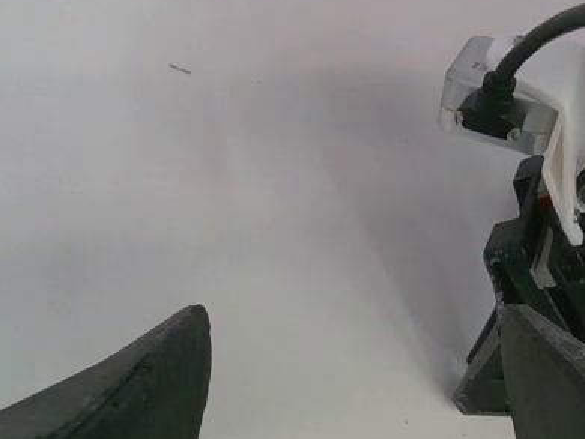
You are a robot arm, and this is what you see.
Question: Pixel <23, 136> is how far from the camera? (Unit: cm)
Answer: about 34.7 cm

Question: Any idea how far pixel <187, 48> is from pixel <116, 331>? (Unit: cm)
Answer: about 18.9 cm

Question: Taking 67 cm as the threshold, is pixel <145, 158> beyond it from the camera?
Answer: nope

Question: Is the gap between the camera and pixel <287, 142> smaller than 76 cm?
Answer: yep

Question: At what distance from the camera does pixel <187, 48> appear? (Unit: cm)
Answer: about 40.9 cm

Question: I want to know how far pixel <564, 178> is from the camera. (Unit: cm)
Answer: about 21.5 cm

